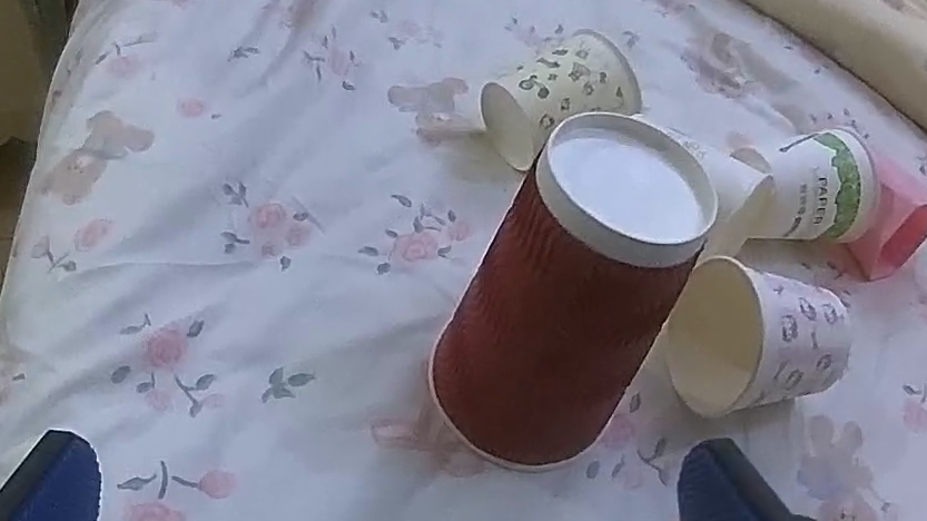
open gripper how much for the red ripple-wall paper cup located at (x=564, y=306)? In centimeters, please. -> About 7 centimetres across.
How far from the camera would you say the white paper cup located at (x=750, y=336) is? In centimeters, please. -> 25 centimetres from the camera.
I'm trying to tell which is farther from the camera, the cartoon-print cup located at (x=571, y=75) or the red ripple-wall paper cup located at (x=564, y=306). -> the cartoon-print cup
